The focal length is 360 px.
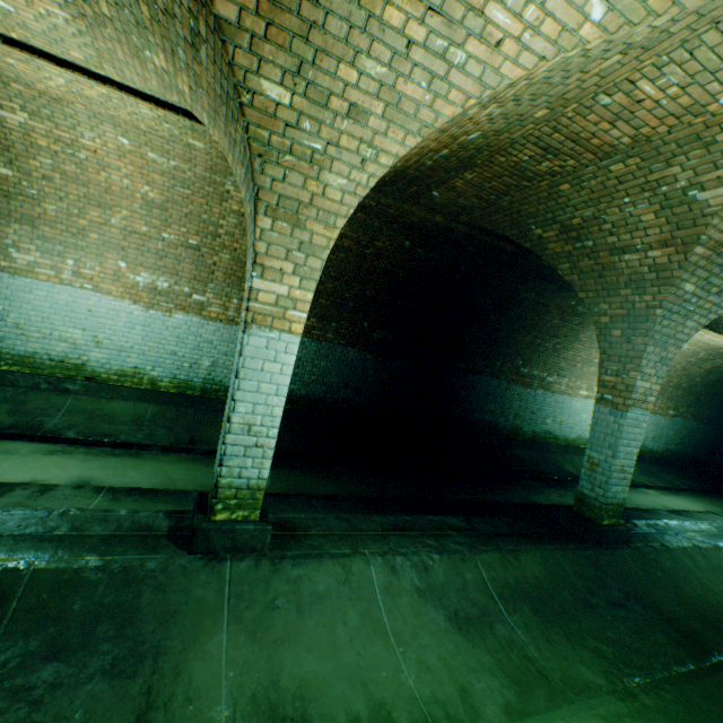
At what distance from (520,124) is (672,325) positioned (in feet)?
10.9

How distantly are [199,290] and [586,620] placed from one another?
7.70m

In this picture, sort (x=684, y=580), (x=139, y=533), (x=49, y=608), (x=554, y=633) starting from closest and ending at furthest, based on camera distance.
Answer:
(x=49, y=608), (x=139, y=533), (x=554, y=633), (x=684, y=580)

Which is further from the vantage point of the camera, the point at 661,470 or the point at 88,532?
the point at 661,470

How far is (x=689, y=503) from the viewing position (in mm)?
10516

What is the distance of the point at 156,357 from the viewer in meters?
7.12

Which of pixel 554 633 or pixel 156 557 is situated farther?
pixel 554 633

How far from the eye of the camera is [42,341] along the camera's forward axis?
21.1 ft

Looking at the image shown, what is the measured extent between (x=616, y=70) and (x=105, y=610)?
5.27 m

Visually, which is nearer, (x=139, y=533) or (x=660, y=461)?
(x=139, y=533)

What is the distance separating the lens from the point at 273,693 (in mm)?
2246

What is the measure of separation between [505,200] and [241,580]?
5470mm

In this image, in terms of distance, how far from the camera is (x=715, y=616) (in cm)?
427

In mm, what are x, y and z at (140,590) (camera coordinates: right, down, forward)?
(-1542, 1597, 2523)

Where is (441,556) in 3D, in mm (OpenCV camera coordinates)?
(810, 1981, 3676)

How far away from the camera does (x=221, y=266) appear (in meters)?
7.22

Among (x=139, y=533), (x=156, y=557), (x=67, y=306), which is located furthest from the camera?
(x=67, y=306)

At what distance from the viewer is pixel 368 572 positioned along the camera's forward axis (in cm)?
325

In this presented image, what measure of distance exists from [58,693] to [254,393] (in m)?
2.00

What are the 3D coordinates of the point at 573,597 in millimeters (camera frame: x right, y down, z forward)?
(2264, 2517, 3863)

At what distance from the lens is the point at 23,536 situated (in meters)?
2.68

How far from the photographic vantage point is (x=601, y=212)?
443 centimetres

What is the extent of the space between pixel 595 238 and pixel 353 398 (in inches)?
228
